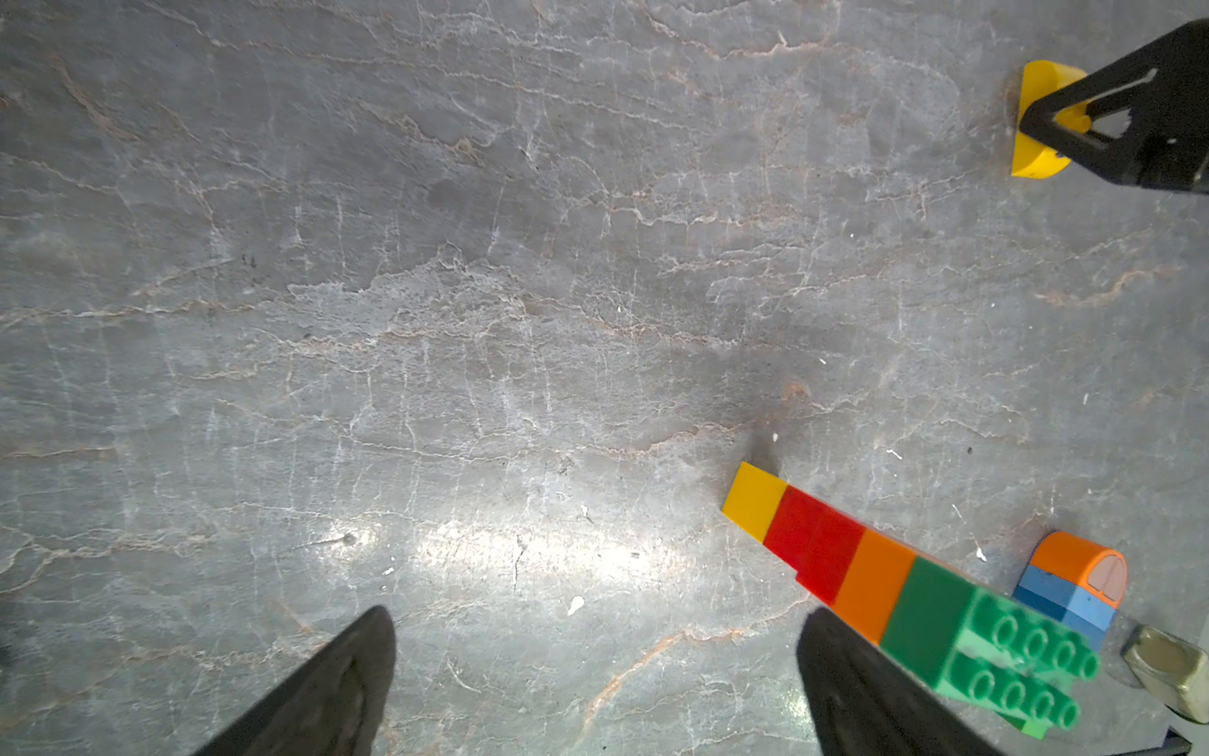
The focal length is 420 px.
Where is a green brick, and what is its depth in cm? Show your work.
Location: (988, 652)
Opposite edges: (967, 700), (1015, 602)
Size in the image = √((1015 − 967)² + (700 − 602)²) = 109 px
True size ≈ 3.0 cm
Depth = focal length × true size ÷ size in the image = 420 × 3.0 ÷ 109 = 11.6 cm
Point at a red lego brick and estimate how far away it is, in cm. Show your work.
Location: (812, 537)
Opposite edges: (797, 571), (829, 506)
Size in the image = √((829 − 797)² + (571 − 506)²) = 72 px
True size ≈ 3.0 cm
Depth = focal length × true size ÷ size in the image = 420 × 3.0 ÷ 72 = 17.5 cm
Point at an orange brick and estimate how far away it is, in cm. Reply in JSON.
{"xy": [883, 560], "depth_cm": 14.7}
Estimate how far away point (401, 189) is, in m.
0.180
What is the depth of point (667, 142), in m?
0.211
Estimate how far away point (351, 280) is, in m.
0.179
